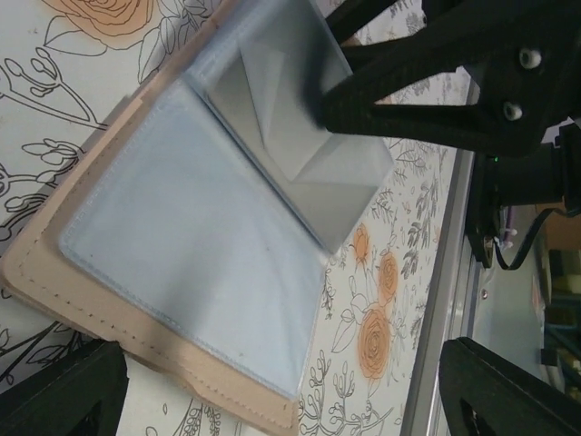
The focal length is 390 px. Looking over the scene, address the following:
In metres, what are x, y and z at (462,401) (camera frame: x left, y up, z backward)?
(-0.036, -0.039, -0.084)

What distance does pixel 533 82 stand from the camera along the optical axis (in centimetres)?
12.8

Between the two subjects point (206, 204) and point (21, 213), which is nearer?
point (21, 213)

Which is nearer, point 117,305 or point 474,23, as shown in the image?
point 117,305

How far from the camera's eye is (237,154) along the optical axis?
5.00 inches

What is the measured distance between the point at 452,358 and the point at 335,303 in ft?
0.320

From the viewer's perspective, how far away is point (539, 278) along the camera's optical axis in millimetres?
779

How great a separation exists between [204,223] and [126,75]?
4.7 centimetres

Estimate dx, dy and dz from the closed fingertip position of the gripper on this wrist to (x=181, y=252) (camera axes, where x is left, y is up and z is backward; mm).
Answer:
(29, 24, -15)

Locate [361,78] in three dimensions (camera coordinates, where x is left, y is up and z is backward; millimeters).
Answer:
(-24, 46, -131)

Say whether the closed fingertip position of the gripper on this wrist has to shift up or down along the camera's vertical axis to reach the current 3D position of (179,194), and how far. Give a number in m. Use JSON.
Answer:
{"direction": "up", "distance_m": 0.041}

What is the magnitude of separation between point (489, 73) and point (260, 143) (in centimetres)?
8.1

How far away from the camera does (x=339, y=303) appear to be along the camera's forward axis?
0.620 feet

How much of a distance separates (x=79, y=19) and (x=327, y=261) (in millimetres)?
122

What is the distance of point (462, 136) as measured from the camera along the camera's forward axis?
5.79 inches

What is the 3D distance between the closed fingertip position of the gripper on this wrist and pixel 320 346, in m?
0.082

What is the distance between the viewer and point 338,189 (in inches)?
6.37

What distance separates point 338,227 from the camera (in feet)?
0.552

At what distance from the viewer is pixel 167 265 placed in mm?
106

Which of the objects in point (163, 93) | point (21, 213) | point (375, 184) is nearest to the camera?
point (21, 213)

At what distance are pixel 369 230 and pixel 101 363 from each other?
163 millimetres

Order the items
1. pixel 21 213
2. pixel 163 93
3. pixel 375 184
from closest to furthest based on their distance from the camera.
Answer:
pixel 21 213 → pixel 163 93 → pixel 375 184

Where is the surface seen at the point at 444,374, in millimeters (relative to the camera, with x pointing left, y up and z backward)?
(-36, -37, -94)

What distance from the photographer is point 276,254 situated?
140 mm

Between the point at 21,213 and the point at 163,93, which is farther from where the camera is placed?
the point at 163,93

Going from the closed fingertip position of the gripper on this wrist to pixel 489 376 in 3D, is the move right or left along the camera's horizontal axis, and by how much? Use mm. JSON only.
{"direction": "right", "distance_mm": 38}

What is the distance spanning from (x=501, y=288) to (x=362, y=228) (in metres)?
0.361
